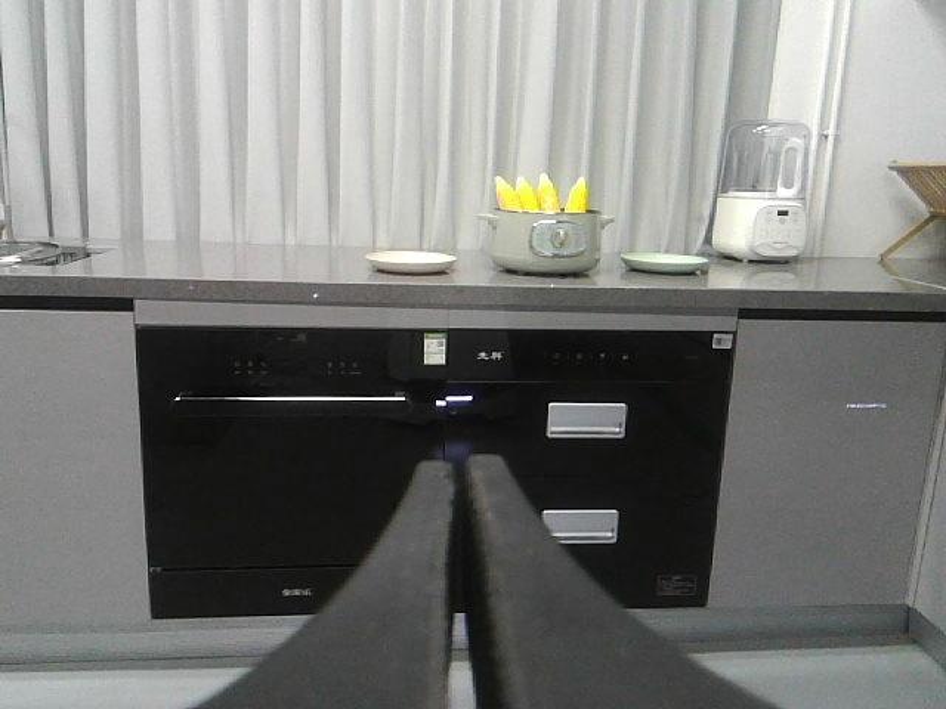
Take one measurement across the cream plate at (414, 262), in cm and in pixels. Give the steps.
Real size ~ 18.2 cm
Edge pixels: (368, 262), (456, 262)
Size in the image = 456 - 368 = 88 px
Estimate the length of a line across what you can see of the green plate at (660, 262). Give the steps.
Real size ~ 18.7 cm
Edge pixels: (621, 260), (706, 266)
Size in the image = sqrt((706 - 621)**2 + (266 - 260)**2) = 85 px
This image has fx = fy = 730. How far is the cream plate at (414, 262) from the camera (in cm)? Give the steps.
Depth = focal length * real size / size in the image = 730 * 18.2 / 88 = 151.0 cm
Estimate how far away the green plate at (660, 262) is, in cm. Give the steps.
Depth = focal length * real size / size in the image = 730 * 18.7 / 85 = 160.6 cm
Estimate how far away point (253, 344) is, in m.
1.402
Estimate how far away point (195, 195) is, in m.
1.970
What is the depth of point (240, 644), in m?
1.534
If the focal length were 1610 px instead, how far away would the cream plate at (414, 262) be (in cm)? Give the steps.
Depth = focal length * real size / size in the image = 1610 * 18.2 / 88 = 333.0 cm
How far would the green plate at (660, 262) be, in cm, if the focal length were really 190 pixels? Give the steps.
Depth = focal length * real size / size in the image = 190 * 18.7 / 85 = 41.8 cm
